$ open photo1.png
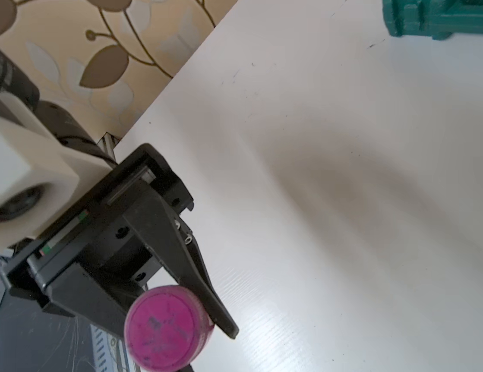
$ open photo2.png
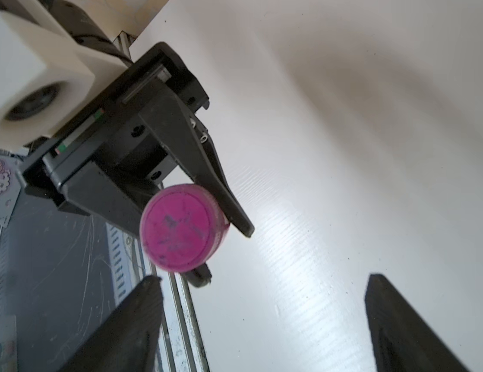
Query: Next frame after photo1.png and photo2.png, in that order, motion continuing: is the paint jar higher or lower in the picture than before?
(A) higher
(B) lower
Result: (A) higher
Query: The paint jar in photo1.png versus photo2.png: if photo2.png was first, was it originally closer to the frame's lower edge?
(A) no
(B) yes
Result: (A) no
